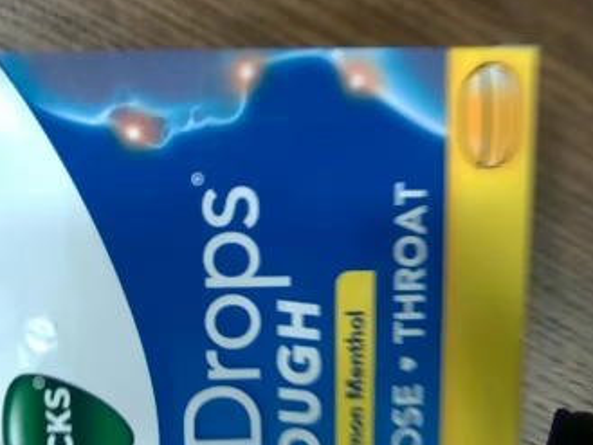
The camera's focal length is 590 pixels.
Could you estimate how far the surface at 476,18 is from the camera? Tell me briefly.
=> Estimated at 10.9 centimeters.
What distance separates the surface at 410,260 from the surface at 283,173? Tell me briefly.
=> About 2.2 centimeters apart.
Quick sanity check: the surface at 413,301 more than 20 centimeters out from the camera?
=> No.
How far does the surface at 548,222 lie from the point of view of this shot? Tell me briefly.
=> 11.4 centimeters or so.
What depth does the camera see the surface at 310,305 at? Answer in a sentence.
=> The depth is 8.3 centimeters.
